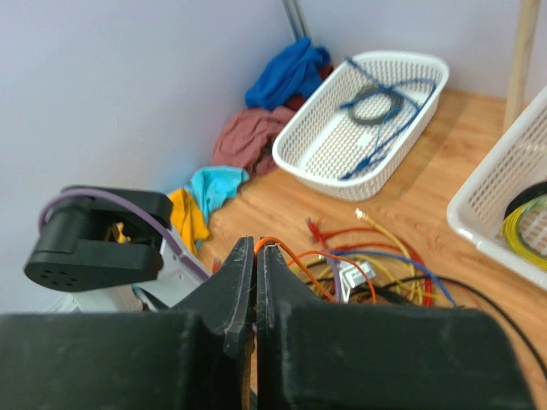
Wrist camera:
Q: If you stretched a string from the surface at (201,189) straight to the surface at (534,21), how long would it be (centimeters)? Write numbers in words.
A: sixty-four centimetres
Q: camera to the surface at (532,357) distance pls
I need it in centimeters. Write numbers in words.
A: forty-seven centimetres
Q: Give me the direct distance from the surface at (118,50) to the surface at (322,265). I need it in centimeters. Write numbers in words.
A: fifty-six centimetres
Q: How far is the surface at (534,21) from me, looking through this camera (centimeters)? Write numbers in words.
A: forty-six centimetres
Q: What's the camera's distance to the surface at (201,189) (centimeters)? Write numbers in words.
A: eighty-three centimetres
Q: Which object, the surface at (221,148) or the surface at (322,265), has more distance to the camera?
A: the surface at (221,148)
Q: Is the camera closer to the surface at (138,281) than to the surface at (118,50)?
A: yes
